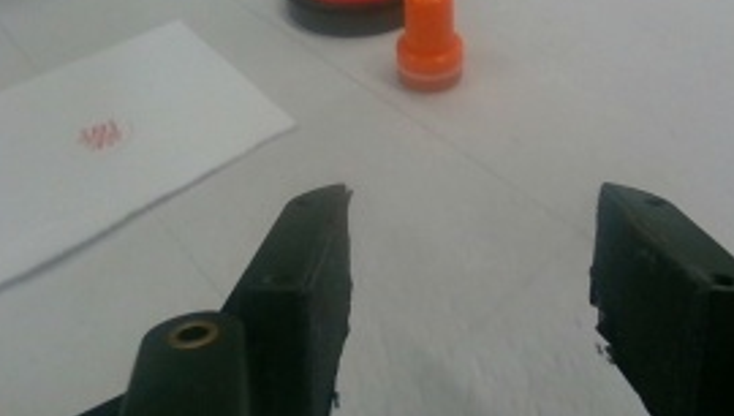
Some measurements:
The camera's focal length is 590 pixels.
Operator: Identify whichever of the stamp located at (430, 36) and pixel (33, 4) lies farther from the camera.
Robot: pixel (33, 4)
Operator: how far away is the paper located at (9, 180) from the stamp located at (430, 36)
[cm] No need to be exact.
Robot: They're about 16 centimeters apart.
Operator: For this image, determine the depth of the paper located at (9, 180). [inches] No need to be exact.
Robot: Depth: 9 inches.
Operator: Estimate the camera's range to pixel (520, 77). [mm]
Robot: About 231 millimeters from the camera.
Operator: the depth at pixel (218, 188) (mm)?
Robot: It's 205 millimeters away.
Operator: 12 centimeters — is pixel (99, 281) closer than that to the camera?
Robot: no
